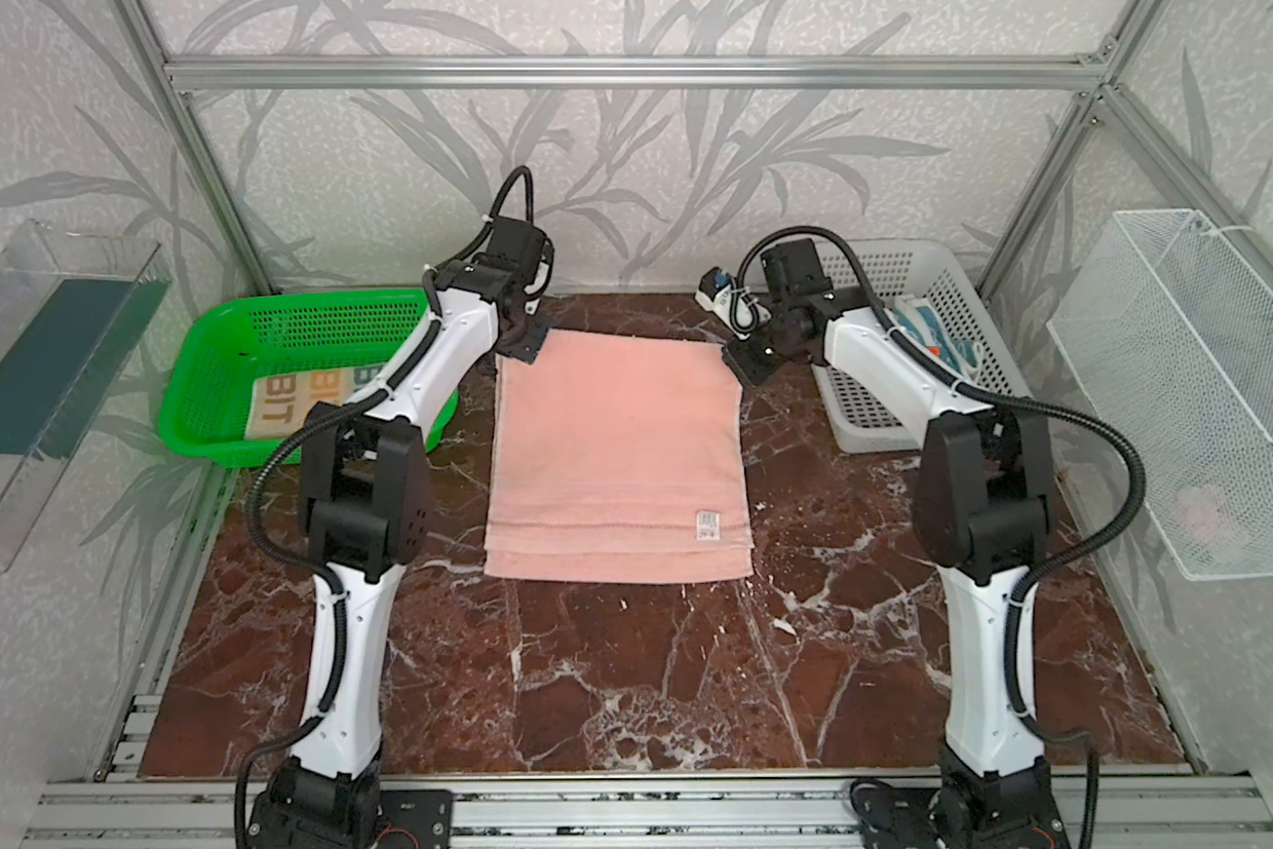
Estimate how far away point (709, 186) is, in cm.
114.0
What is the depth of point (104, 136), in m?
0.884
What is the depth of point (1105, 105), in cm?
97.5
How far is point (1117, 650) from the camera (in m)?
0.873
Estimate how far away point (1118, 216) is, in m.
0.807
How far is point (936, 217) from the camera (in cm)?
118.7
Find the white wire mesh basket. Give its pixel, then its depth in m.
(1212, 450), 0.807 m
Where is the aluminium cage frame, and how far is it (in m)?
(189, 78), 0.955 m
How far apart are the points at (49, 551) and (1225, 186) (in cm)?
131.8
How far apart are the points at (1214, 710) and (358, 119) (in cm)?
125.9
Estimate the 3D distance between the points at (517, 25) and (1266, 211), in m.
0.843
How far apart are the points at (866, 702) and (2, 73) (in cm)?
110.6
